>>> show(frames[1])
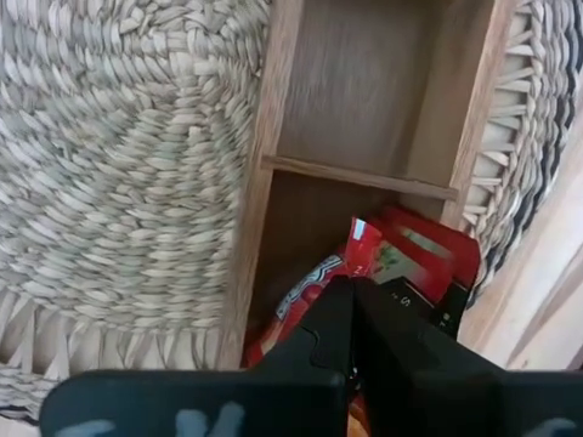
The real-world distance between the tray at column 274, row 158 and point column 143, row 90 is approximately 7.5 centimeters.
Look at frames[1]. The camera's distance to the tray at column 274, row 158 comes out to 13.0 centimeters.
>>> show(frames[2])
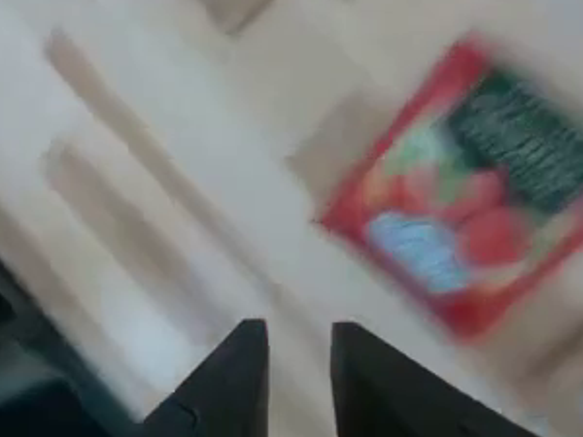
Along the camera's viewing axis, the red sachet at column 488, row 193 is 19.2 centimeters out.
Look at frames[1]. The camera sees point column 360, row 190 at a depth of 17.2 centimeters.
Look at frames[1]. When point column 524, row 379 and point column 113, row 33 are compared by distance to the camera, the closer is point column 524, row 379.
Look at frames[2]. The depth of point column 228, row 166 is 22.5 centimeters.
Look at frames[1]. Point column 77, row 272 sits 17.9 centimeters from the camera.
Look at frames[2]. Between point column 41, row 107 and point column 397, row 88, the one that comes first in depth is point column 397, row 88.
